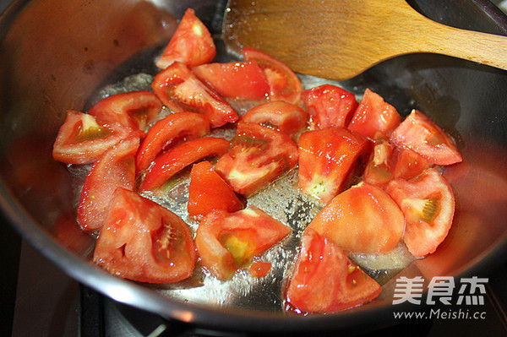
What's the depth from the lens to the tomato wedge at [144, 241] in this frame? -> Approximately 28.9 cm.
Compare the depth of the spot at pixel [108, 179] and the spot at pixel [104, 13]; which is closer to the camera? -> The spot at pixel [108, 179].
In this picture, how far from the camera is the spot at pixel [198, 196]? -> Approximately 32.1 cm.
